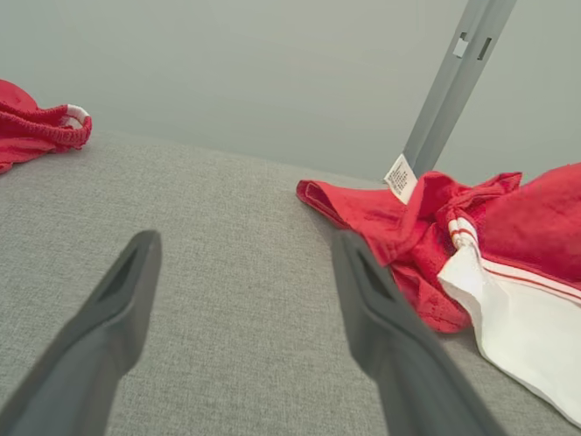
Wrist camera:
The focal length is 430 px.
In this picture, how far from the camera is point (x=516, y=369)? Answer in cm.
27.5 centimeters
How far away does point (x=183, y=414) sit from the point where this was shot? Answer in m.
0.197 meters
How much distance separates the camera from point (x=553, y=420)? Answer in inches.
10.1 inches
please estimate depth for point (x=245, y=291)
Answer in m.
0.271 meters
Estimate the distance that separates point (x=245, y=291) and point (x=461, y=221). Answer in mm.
161 millimeters
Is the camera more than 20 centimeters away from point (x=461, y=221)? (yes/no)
Yes
